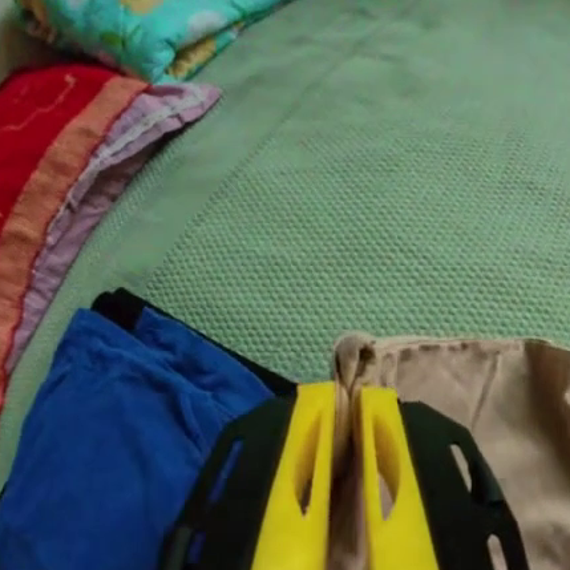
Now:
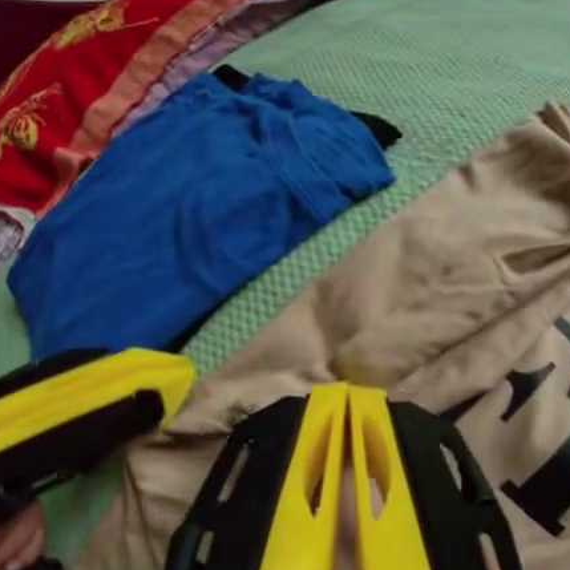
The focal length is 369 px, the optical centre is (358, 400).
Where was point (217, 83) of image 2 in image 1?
[105, 323]
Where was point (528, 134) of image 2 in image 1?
[453, 410]
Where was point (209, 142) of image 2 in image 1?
[140, 437]
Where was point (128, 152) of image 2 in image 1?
[52, 438]
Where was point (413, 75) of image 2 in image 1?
[316, 288]
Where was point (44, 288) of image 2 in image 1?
out of view
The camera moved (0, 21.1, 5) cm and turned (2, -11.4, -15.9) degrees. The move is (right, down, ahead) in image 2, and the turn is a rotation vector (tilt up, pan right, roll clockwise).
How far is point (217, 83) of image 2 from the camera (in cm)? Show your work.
Same point in image 1: (105, 323)
Lens distortion: too large to triangulate
Depth by eye ~ 27.8 cm
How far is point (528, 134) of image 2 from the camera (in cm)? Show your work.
Same point in image 1: (453, 410)
Lens distortion: too large to triangulate
Depth by eye ~ 18.8 cm
